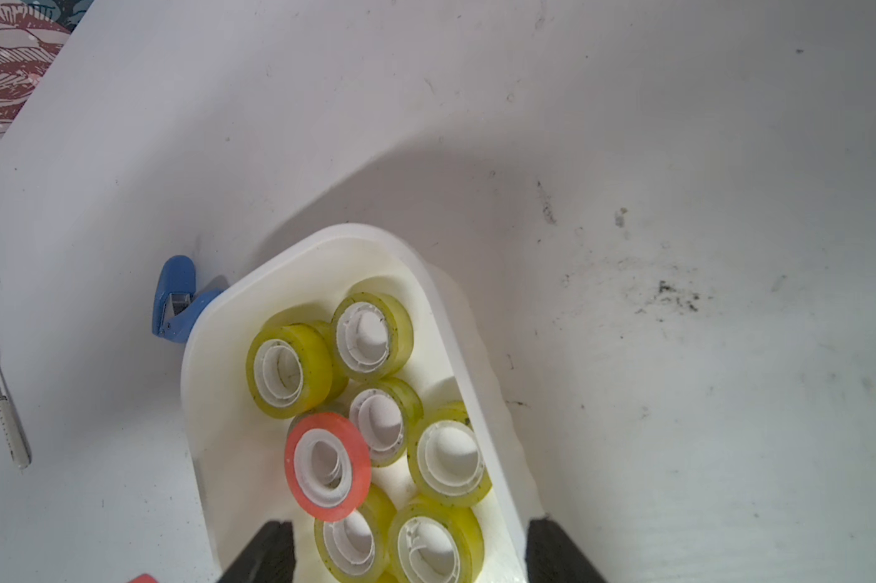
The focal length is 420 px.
Input: Please estimate how far the blue clip lies ahead of the gripper tips along its pointing axis. (Unit: metres) Leave out the unit.
Output: 0.219
Input: How far should the end effector advance along its axis to be level with the yellow roll at 435,535 (metres)? Leave out the unit.
Output: 0.086
Input: Which way must you shift to be aligned with the blue clip: left or right?
Output: left
Input: If the gripper were to line up with the yellow roll at 435,535, would it shift left or right?
Output: right
